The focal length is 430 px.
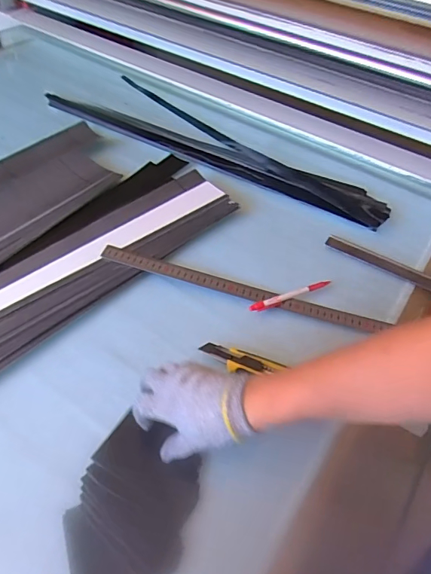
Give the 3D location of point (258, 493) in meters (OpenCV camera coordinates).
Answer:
(0.046, 0.225, 0.471)

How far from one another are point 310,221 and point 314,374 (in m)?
0.413

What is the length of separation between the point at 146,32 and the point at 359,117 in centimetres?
58.3

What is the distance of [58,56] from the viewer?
1276 millimetres

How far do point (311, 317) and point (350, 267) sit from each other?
13.6 centimetres

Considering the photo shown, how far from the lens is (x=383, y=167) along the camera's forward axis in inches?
34.71

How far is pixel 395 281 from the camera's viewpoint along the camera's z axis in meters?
0.681

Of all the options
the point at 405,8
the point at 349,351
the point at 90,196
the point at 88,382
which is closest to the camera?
the point at 349,351

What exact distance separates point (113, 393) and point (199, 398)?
0.153m

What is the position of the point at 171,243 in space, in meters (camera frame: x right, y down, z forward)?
(-0.070, -0.069, 0.684)

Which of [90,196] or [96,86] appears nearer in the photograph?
[90,196]

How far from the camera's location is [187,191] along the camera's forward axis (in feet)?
2.466

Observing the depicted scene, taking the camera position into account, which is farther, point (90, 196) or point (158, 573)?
point (90, 196)

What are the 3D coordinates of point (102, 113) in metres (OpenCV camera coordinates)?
(-0.256, -0.392, 0.976)

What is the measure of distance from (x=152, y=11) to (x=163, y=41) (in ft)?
0.228

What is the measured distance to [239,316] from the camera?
603mm

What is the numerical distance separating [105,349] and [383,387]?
13.92 inches

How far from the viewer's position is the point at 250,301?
0.622 metres

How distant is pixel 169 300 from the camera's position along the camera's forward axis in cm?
62.0

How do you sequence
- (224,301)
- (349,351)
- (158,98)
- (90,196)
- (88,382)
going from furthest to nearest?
(158,98)
(90,196)
(224,301)
(88,382)
(349,351)

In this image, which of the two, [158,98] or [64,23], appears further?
[64,23]

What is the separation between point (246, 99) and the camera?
105.8 centimetres

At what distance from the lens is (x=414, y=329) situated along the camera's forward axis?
35.5 centimetres
